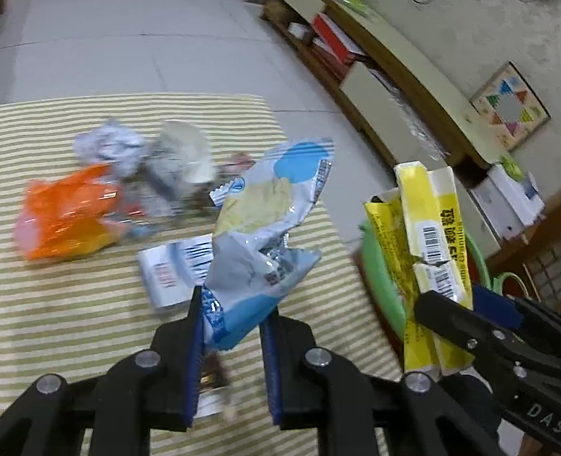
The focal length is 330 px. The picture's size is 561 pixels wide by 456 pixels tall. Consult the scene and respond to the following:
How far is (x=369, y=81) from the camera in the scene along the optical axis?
126.1cm

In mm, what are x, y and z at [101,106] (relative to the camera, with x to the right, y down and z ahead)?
(-215, -149, 338)

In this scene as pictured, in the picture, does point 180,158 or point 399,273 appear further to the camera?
point 180,158

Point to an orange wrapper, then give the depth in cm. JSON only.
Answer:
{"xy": [66, 215], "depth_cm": 21.3}

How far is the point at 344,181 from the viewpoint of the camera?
1.191 m

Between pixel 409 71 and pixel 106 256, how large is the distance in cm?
123.9

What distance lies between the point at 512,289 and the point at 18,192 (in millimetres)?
1364

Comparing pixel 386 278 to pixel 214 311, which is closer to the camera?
pixel 214 311

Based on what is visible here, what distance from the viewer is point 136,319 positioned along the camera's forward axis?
243 mm

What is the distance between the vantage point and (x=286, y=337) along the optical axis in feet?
0.292

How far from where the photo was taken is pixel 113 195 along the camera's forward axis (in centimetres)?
23.6

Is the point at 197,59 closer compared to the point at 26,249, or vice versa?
the point at 26,249

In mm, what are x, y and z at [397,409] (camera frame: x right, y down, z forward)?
(30, 45, 68)

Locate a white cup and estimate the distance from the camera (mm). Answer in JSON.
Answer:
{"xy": [189, 151], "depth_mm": 266}

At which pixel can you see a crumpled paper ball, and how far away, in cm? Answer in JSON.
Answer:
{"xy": [109, 143], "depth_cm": 26.4}

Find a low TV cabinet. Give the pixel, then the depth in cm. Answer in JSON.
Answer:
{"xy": [386, 55], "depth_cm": 116.2}

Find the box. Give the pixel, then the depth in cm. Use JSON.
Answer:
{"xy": [434, 252], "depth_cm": 16.1}

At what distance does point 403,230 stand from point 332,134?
1213 millimetres

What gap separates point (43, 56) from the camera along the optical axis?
90.7 cm

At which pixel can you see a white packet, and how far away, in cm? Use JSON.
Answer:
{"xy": [168, 273], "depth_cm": 23.9}

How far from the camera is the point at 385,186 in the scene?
1288mm

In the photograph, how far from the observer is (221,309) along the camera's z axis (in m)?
0.095

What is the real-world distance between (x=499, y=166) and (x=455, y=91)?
0.459 m
